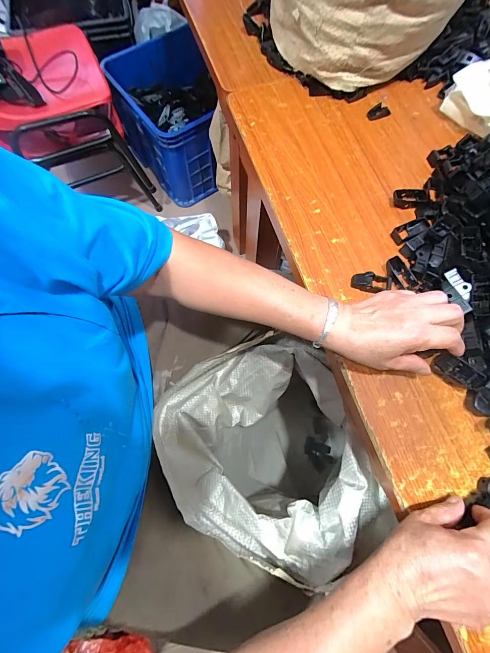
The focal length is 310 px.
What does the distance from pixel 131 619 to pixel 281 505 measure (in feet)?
0.810

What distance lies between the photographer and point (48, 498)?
256 mm

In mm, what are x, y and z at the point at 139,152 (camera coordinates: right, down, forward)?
(-410, -675, 1193)

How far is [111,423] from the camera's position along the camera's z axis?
0.318 metres

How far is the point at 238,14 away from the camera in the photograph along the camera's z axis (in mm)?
609

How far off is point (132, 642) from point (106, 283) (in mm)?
595

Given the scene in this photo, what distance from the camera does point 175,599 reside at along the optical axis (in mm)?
385

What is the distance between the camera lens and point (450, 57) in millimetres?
542

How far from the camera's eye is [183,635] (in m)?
0.380

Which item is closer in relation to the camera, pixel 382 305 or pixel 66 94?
pixel 382 305

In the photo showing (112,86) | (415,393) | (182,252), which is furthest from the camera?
(112,86)

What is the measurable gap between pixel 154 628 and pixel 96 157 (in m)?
1.066

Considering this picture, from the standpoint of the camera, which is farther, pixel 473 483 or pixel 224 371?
pixel 224 371

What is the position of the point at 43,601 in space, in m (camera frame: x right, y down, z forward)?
(-0.150, 0.205, 0.229)

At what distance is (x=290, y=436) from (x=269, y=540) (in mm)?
492

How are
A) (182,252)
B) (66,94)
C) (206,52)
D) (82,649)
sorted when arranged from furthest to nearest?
(66,94) → (206,52) → (82,649) → (182,252)

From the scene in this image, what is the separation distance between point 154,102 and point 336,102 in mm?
825

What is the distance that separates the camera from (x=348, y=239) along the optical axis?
1.491ft

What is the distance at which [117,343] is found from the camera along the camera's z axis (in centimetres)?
31.2

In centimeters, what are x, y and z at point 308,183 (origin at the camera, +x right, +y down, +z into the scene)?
(10.0, -22.3, 47.9)

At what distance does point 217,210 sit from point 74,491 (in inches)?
41.77

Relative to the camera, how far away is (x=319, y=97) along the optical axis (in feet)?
1.765
